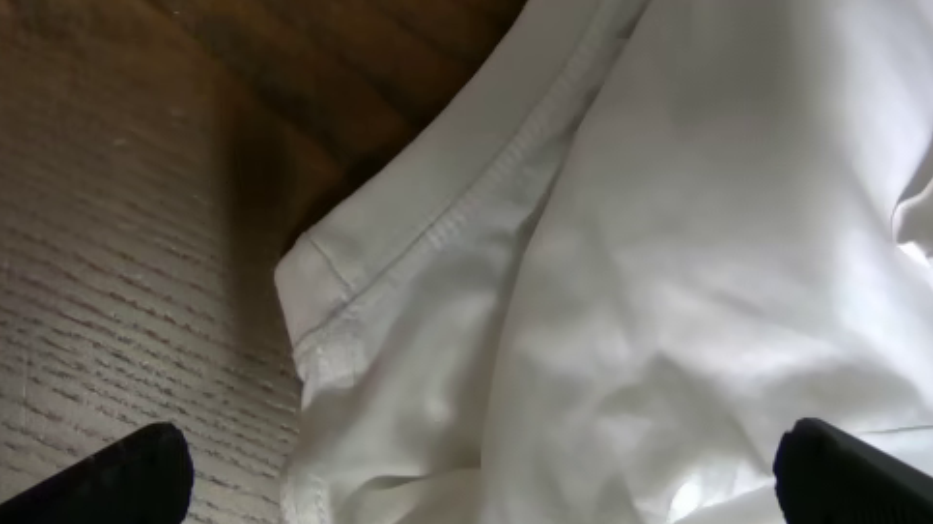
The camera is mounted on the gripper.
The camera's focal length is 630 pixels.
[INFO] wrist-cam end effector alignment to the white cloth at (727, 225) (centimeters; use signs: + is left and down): -6.3, -0.3
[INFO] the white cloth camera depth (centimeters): 16.2
